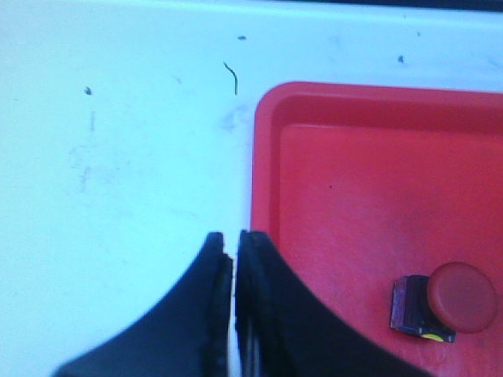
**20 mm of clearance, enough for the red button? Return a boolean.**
False

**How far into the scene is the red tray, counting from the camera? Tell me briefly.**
Somewhere near 351 mm.

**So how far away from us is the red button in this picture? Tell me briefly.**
240 mm or so.

